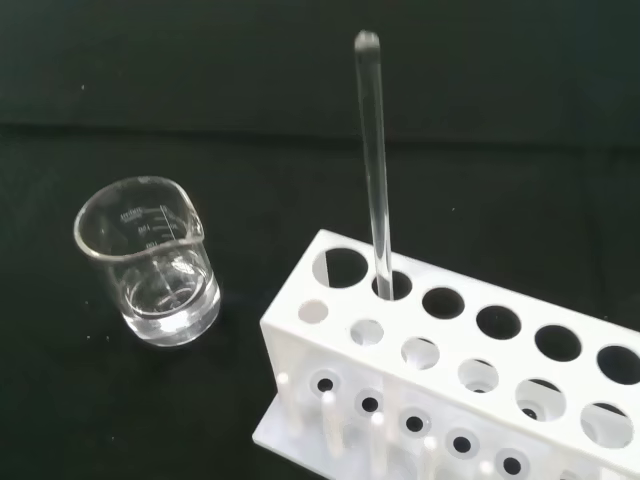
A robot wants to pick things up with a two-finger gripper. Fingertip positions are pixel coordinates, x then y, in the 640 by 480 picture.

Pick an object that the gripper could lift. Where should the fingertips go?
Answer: [[74, 277], [214, 219]]

